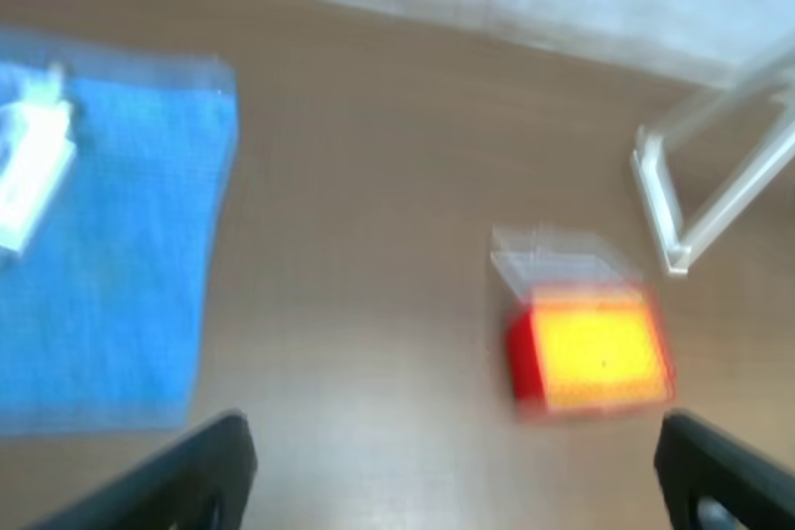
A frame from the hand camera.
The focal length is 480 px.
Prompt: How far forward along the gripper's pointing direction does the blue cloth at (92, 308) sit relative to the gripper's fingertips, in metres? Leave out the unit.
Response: 0.207

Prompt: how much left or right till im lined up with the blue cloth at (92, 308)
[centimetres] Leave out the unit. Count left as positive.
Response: 26.9

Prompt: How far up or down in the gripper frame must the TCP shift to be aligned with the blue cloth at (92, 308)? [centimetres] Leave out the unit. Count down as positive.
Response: 10.7

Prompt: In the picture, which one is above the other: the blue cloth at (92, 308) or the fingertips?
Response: the blue cloth at (92, 308)

